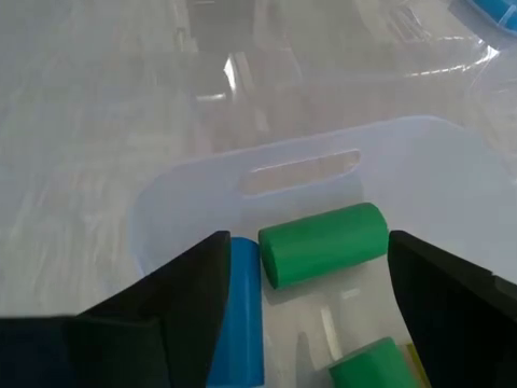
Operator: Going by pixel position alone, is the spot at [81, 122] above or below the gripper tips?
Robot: above
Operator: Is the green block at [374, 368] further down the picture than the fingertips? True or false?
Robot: true
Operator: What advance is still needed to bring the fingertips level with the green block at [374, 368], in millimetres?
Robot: about 12 mm
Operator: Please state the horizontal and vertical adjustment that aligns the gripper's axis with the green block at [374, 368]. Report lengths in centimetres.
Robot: right by 3.0 cm, down by 6.0 cm
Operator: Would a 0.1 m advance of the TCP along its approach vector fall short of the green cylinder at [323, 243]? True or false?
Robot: false
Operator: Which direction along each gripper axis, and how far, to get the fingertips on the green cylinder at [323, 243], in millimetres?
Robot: right by 13 mm, down by 25 mm, forward by 52 mm
